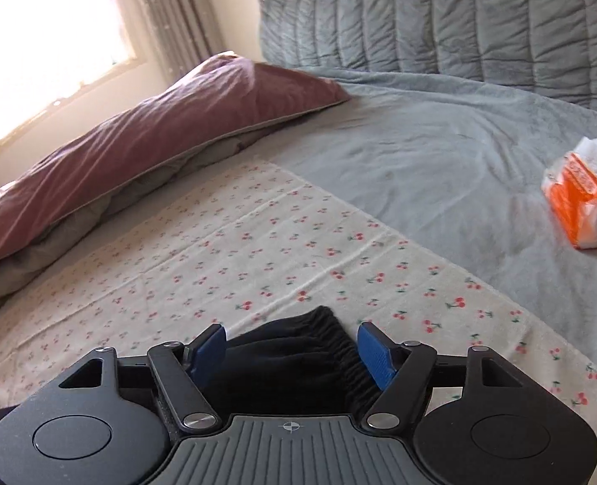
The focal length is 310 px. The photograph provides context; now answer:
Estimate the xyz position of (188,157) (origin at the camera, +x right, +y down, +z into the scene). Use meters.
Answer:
(-0.248, -0.193, 0.661)

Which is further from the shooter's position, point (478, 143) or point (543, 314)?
point (478, 143)

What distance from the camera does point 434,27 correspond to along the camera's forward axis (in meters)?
0.605

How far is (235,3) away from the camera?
158.1 cm

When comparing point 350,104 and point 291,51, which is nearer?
point 350,104

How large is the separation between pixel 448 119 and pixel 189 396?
67.5 centimetres

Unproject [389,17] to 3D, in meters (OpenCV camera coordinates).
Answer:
(0.263, -0.648, 0.702)

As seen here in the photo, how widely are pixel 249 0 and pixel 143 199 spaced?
156.6 centimetres

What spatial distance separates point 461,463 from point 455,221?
1.121ft

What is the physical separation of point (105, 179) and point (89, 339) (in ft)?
1.234

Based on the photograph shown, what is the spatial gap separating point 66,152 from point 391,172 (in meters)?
0.720

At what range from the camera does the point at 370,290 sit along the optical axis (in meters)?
0.296

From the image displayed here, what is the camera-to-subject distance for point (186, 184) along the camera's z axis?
2.098ft

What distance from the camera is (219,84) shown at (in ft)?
2.316

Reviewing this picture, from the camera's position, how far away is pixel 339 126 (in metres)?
0.660

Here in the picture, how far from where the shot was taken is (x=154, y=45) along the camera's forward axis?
1.768 m

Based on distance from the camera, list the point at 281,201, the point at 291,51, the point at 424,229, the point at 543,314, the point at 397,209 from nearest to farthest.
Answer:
1. the point at 543,314
2. the point at 424,229
3. the point at 397,209
4. the point at 281,201
5. the point at 291,51

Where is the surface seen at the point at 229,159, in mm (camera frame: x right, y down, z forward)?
(-153, -187, 672)

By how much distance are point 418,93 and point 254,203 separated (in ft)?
1.784

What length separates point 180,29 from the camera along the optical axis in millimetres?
1741

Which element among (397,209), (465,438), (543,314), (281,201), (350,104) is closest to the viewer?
(465,438)

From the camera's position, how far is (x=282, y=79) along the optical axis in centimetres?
74.3
